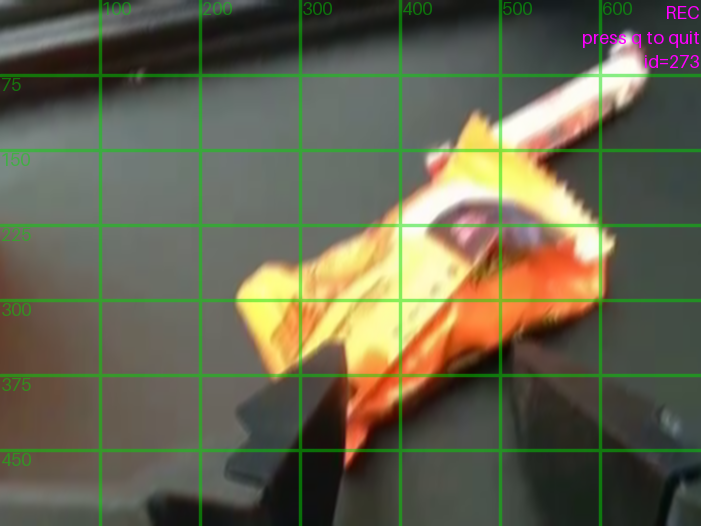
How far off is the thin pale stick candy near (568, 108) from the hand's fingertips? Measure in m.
0.094
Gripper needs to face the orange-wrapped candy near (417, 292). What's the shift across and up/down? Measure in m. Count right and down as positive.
-0.002, -0.013
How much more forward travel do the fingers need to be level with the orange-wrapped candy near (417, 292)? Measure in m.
0.011
